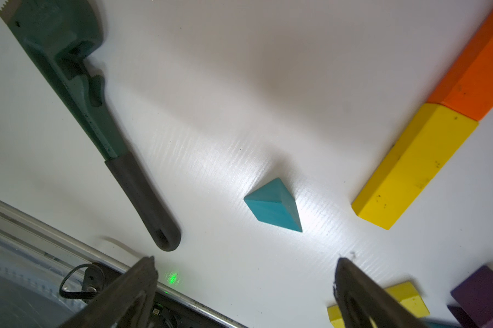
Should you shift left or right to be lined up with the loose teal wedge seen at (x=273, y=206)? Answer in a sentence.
In this image, the loose teal wedge seen at (x=273, y=206) sits on the gripper's right.
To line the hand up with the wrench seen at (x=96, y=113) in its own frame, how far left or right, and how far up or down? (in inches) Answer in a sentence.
In the gripper's own frame, pointing the fingers straight at the wrench seen at (x=96, y=113) calls for a shift of 4.8in to the left and 2.1in up.
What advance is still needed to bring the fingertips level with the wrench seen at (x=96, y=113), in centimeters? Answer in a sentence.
Only counting the approach direction, the wrench seen at (x=96, y=113) is forward of the fingertip plane by 9.1cm.
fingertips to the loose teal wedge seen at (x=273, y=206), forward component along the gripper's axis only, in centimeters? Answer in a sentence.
Moving straight along its axis, the tool tip reaches the level of the loose teal wedge seen at (x=273, y=206) after 4.9cm.
